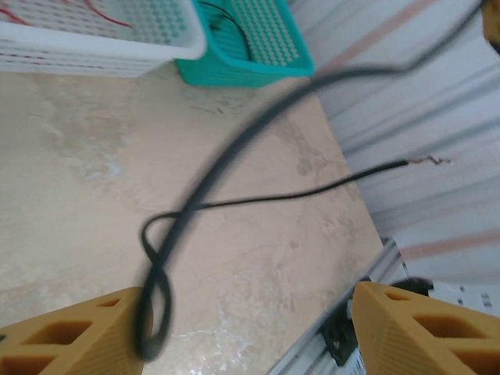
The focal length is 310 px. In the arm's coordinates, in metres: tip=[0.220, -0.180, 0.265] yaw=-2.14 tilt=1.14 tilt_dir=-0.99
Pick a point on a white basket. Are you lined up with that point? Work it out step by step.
White basket: pixel (68, 41)
Spot straight below the gripper: (54, 333)
Gap right in the image ≈ -0.074 m, ignoring height (the point only appears right of the landing spot because of the viewpoint)
Gap up in the image ≈ 0.206 m
Image right, in the arm's axes = (cos(yaw), sin(yaw)) = (cos(-2.14), sin(-2.14)) = (-0.539, -0.842)
Image up, in the arm's axes = (-sin(yaw), cos(yaw)) = (0.842, -0.539)
Move = gap right * image right + gap up * image up = -0.074 * (-0.539, -0.842) + 0.206 * (0.842, -0.539) = (0.213, -0.049) m
Goal = tip + move = (0.220, -0.180) + (0.213, -0.049) = (0.433, -0.229) m
Distance to move = sqrt(0.213^2 + (-0.049)^2) = 0.219 m
Lined up (within 0.02 m)? 0.219 >= 0.02, so no
